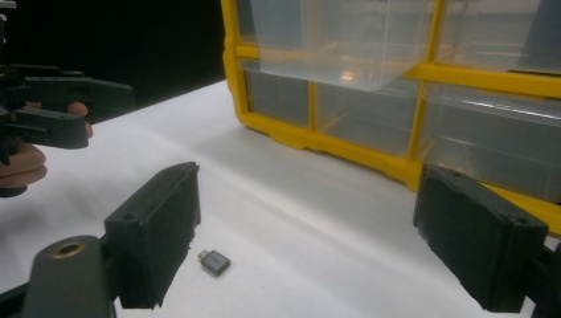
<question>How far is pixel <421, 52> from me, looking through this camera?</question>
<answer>Around 0.229 m</answer>
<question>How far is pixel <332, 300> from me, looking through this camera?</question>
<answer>Around 0.196 m</answer>
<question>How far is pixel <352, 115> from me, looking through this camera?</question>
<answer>Around 0.316 m</answer>
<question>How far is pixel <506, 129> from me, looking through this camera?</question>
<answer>Around 0.228 m</answer>
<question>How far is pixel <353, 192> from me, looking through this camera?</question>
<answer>Around 0.292 m</answer>
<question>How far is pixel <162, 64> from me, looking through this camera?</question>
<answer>Around 0.570 m</answer>
